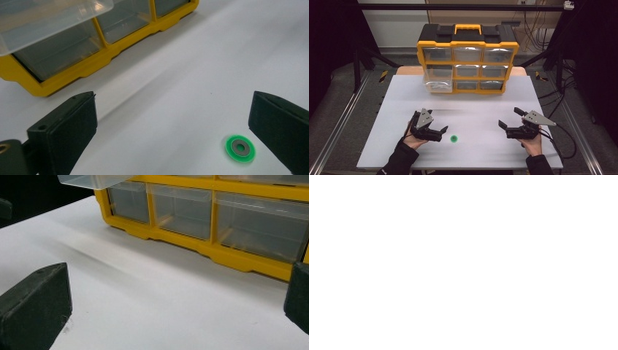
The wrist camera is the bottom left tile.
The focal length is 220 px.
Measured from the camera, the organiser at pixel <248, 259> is 29 cm away.
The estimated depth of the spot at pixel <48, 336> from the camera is 8 cm.
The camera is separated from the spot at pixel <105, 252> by 39 cm.
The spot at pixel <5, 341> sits 6 cm from the camera.
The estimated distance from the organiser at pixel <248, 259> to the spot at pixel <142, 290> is 15 cm.
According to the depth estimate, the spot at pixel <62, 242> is 44 cm from the camera.
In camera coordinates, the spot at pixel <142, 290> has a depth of 29 cm.
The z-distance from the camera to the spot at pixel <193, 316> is 25 cm.
